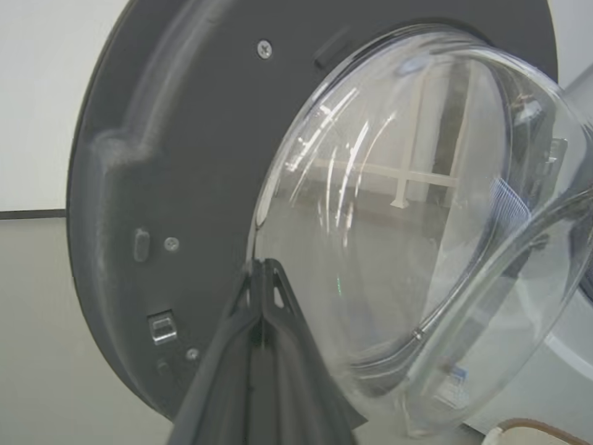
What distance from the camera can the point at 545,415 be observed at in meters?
0.471

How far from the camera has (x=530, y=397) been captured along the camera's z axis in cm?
47.9

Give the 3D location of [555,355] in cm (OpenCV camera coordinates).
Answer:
(35.3, 18.1, 43.8)

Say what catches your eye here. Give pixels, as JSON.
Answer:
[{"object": "washing machine door", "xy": [166, 155]}, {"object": "bulging glass bowl", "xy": [419, 235]}]

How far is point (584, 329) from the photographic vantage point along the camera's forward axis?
1.359ft

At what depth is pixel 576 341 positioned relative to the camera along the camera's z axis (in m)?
0.421

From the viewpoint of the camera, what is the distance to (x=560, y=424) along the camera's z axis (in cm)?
46.0

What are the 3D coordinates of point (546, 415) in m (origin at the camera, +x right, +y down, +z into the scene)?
(0.368, 0.283, 0.469)

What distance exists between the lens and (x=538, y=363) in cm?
45.5

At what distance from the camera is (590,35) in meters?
0.307

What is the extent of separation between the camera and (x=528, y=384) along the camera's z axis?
475mm
